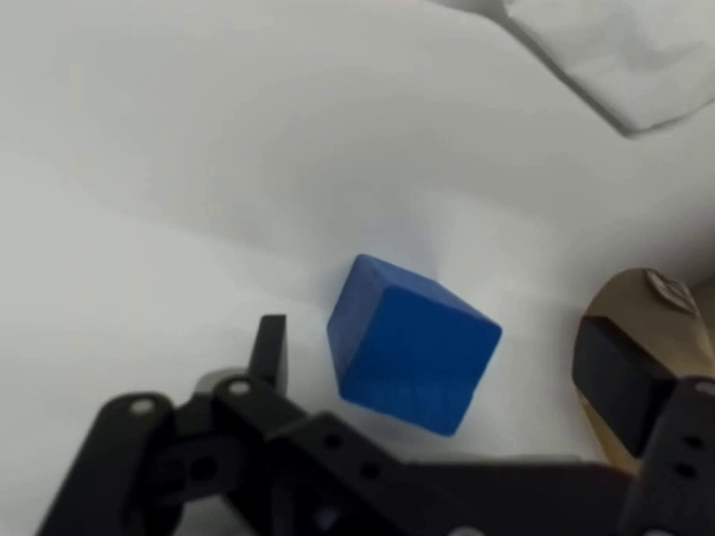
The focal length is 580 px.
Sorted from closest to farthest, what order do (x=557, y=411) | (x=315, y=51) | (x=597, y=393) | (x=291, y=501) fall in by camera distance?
(x=291, y=501) → (x=597, y=393) → (x=315, y=51) → (x=557, y=411)

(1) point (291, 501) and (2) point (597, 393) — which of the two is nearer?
(1) point (291, 501)

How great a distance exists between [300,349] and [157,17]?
110 mm

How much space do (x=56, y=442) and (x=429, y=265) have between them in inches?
5.34

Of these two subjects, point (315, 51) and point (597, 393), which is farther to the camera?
point (315, 51)

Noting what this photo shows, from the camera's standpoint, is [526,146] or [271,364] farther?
[526,146]

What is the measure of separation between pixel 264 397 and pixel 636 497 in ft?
0.21

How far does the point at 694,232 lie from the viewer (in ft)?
0.65

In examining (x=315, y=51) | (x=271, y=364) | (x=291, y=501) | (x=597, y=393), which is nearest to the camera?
(x=291, y=501)

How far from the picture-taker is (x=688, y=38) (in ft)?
0.61

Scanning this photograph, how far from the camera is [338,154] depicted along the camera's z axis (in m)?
0.18

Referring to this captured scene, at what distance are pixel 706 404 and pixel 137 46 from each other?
17.0cm

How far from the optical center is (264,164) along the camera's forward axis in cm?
17.8

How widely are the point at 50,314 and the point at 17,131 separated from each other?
0.06 metres

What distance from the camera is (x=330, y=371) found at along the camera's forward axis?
19.1cm

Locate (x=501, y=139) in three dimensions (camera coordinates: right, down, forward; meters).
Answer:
(0.045, -0.041, 0.186)

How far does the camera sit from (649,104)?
0.617 ft

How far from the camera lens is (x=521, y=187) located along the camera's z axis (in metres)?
0.19

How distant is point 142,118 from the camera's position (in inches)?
6.77

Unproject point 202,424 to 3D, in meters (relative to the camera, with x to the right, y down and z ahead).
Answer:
(-0.031, 0.031, 0.113)

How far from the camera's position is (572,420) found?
205 mm

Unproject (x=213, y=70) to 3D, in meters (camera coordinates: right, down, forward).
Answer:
(-0.043, -0.060, 0.172)

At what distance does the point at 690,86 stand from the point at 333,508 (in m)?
0.18
